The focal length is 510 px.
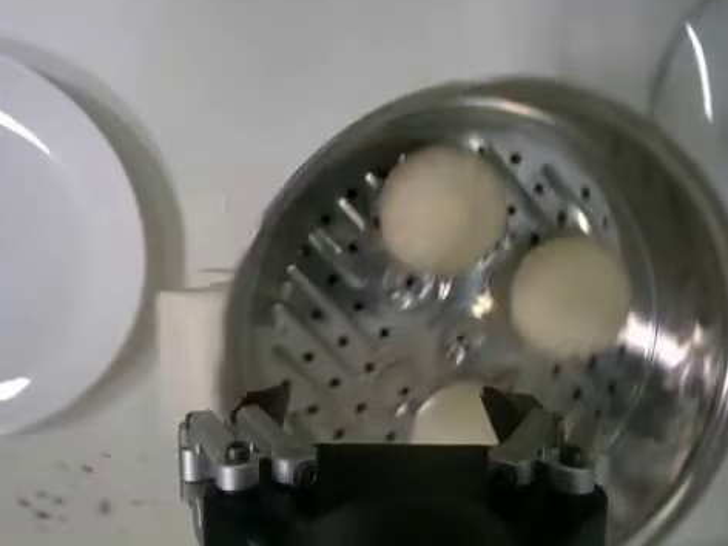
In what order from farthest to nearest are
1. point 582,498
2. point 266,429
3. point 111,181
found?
1. point 111,181
2. point 266,429
3. point 582,498

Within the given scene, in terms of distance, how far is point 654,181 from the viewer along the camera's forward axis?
0.294m

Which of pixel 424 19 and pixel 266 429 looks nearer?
pixel 266 429

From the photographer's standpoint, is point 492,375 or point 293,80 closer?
point 492,375

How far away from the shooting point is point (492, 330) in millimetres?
336

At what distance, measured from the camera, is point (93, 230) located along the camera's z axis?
16.71 inches

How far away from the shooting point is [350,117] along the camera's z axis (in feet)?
1.474

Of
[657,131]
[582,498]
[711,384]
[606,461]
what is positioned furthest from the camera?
[606,461]

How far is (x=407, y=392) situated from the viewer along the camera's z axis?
0.337 meters

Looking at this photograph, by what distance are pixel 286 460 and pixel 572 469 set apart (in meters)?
0.084

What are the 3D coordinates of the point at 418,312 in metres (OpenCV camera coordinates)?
(0.035, 0.026, 0.328)

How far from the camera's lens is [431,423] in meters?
0.319

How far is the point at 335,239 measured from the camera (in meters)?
0.316

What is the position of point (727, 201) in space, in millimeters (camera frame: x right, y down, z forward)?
(368, -73, 509)

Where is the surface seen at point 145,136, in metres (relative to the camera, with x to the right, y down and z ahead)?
(-0.186, -0.116, 0.429)

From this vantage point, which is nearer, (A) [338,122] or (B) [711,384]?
(B) [711,384]

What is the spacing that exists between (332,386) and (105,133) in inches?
11.43

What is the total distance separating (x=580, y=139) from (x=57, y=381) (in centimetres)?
45.6

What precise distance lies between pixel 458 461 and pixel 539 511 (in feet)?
0.090

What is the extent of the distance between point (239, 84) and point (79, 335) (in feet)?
0.848

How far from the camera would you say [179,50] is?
1.387ft

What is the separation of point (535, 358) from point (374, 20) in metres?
0.314

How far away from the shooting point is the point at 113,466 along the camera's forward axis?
46.8 cm
